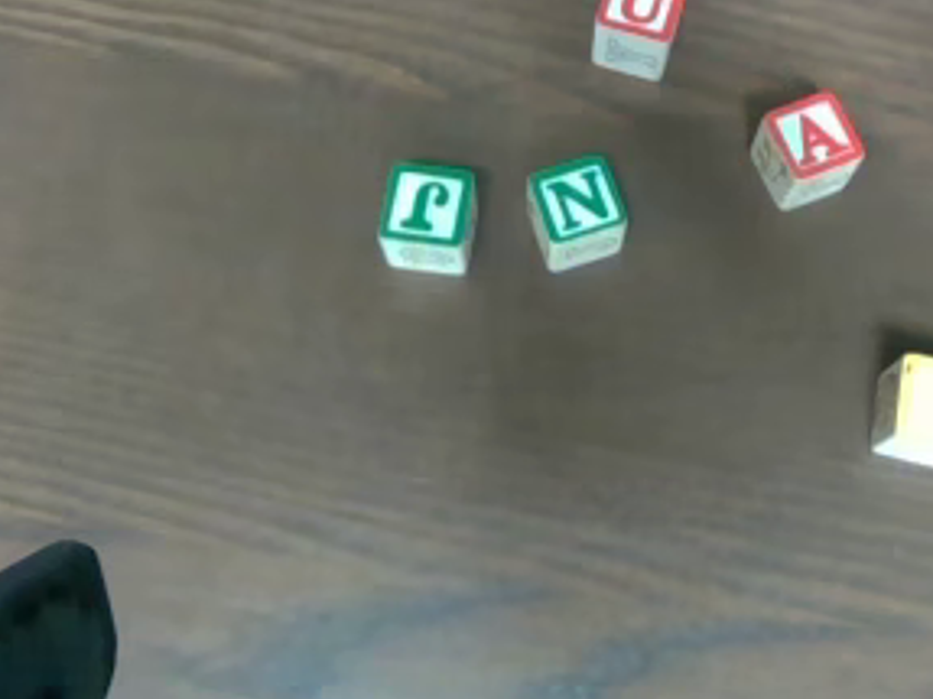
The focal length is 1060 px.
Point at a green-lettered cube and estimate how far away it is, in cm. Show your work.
Location: (433, 196)
Edge pixels: (420, 268), (438, 162)
Size in the image = √((438 - 420)² + (268 - 162)²) = 108 px
Physical size ≈ 3.9 cm
Depth = focal length · physical size / size in the image = 1060 · 3.9 / 108 = 38.3 cm
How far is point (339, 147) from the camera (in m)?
0.414
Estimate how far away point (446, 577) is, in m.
0.357
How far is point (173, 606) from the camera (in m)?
0.350
